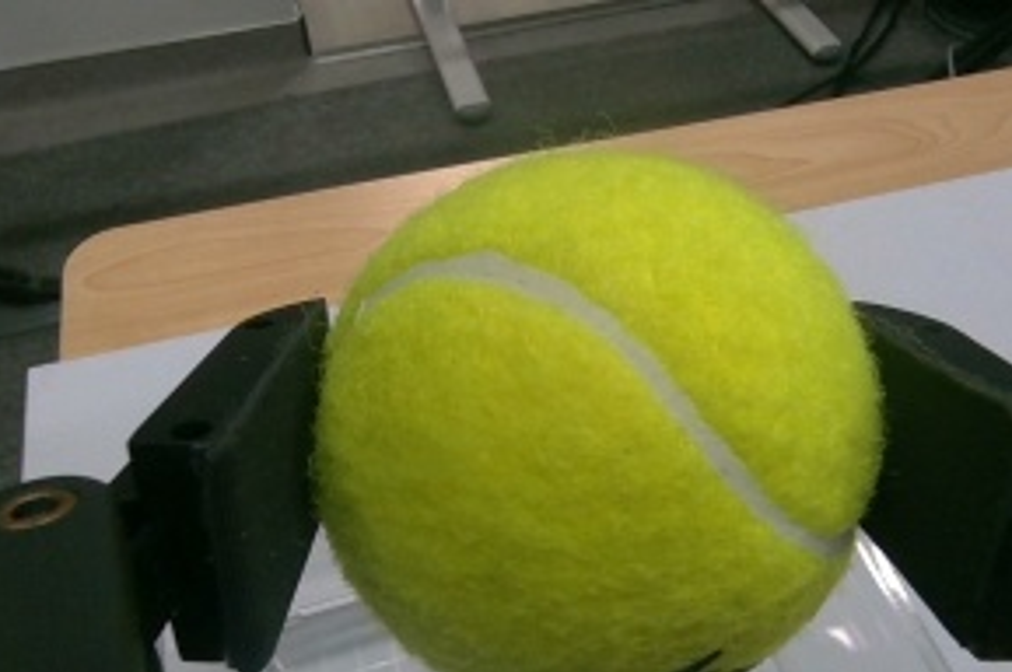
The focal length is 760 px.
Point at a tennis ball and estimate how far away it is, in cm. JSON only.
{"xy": [600, 428], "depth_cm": 7.5}
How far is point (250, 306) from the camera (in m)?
0.34
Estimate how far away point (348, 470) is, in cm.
8.9
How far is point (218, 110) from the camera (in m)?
1.46
